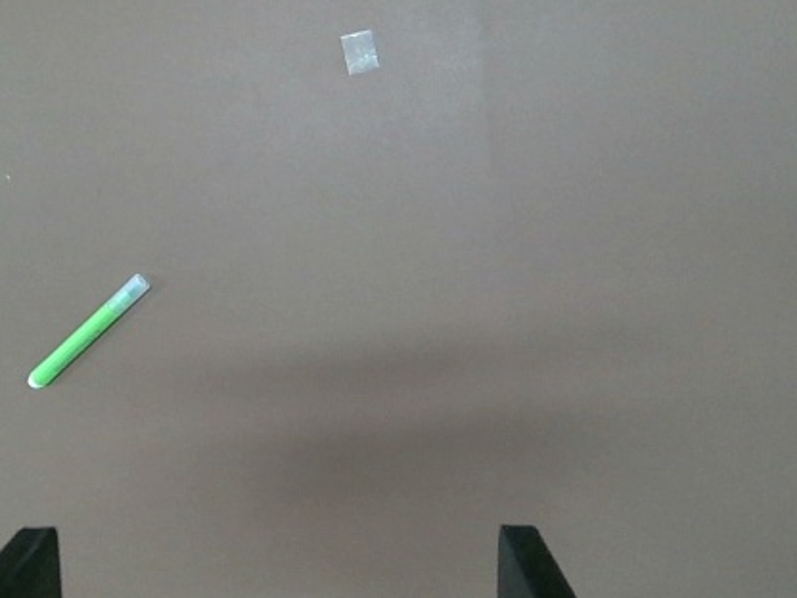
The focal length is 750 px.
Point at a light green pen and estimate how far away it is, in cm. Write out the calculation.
Position in the image: (112, 311)
Endpoints: (30, 386), (145, 279)
Apparent size = √((145 - 30)² + (386 - 279)²) = 157 px
Real size ≈ 13.5 cm
Depth = focal length · real size / apparent size = 750 · 13.5 / 157 = 64.5 cm
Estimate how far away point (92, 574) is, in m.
0.640
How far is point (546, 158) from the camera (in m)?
0.566
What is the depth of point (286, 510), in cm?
61.6
